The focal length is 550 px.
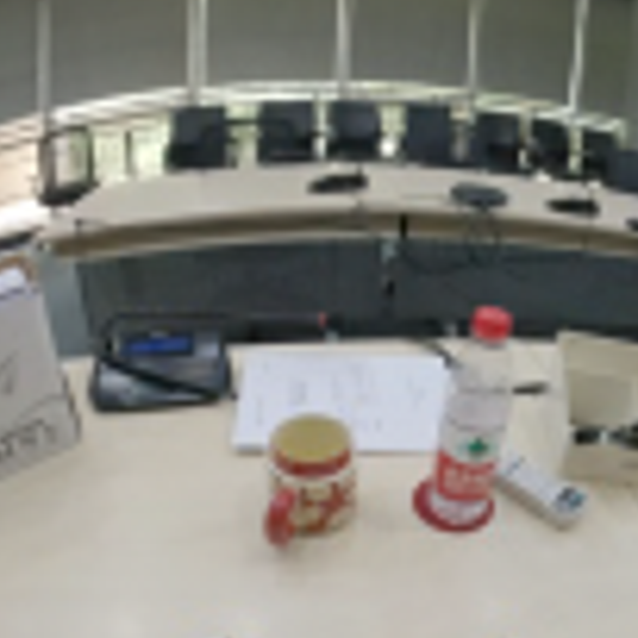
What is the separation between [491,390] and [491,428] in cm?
3.8

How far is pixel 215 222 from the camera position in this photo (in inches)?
70.79

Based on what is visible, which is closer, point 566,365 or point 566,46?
point 566,365

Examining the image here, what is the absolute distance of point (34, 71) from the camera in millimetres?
4153

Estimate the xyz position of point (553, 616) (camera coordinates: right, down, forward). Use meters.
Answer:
(0.215, 0.265, 0.414)

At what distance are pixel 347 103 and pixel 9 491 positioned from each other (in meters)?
4.675

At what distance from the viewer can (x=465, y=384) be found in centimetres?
46.1

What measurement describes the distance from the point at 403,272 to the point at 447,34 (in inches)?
157.35

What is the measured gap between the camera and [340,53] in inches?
188.82

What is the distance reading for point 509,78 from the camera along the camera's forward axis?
205.70 inches

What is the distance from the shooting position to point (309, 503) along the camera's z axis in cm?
49.5

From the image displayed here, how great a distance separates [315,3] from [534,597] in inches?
207.55

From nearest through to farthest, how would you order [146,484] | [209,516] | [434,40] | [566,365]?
[209,516] → [146,484] → [566,365] → [434,40]

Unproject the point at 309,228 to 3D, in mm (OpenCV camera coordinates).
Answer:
(-35, -311, 1834)

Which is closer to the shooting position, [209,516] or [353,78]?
[209,516]

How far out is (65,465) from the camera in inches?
24.42

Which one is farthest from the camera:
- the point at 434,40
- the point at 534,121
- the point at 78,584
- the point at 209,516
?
the point at 534,121

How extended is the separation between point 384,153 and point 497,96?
4.815 ft

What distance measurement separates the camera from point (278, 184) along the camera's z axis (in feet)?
7.208

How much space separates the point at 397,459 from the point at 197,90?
4.829 metres

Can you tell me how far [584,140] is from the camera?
5504 millimetres

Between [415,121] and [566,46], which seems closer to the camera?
[415,121]

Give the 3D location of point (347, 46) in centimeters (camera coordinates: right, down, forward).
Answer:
(19.7, -267.1, 479.4)
